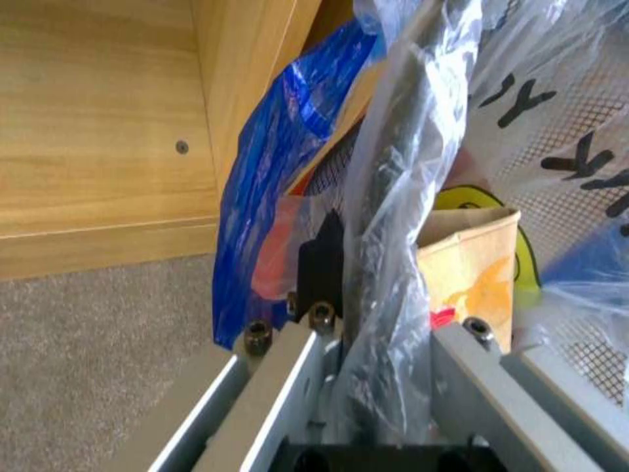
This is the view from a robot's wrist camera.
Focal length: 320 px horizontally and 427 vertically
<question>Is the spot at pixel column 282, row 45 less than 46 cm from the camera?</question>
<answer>yes</answer>
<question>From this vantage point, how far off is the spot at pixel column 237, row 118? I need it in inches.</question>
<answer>15 in</answer>
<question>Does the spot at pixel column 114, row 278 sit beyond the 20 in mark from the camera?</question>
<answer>no</answer>
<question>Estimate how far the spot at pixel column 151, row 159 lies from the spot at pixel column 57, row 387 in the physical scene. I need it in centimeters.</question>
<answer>19 cm</answer>
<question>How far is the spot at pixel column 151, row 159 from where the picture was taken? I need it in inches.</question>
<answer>13 in</answer>
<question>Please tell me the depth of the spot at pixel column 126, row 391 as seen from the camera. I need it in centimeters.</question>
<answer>34 cm</answer>
